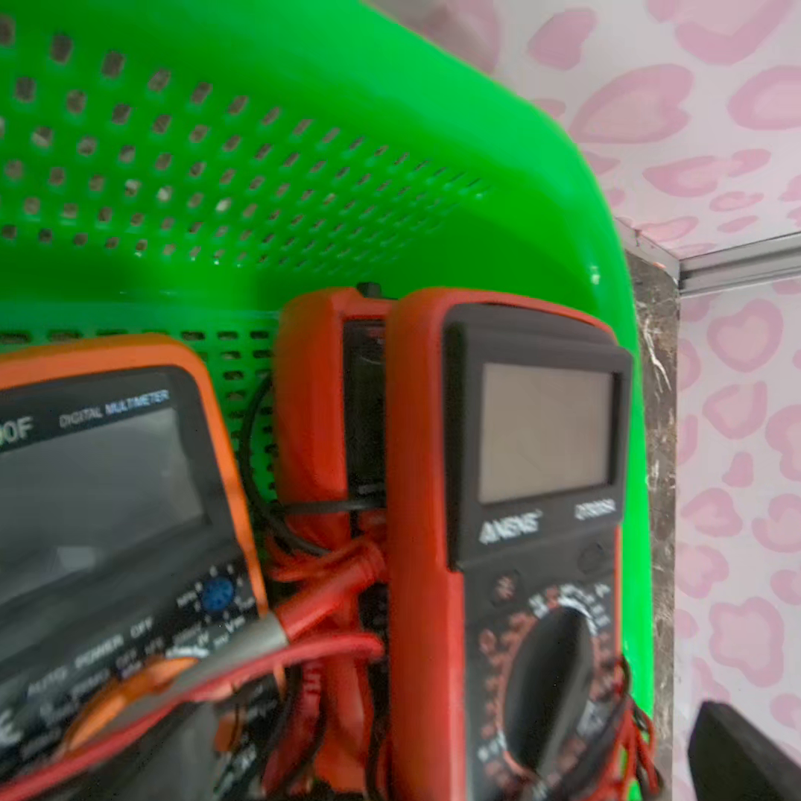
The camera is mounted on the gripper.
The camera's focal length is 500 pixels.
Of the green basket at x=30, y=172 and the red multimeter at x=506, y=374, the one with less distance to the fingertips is the red multimeter.
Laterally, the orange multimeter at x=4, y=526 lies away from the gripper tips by 0.085 m left.
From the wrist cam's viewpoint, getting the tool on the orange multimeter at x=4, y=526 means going up.
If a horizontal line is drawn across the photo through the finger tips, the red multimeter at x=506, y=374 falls above it.
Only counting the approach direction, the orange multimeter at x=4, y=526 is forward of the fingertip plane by 0.016 m.
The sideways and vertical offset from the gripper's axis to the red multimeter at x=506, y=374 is 0.012 m right and 0.049 m up.
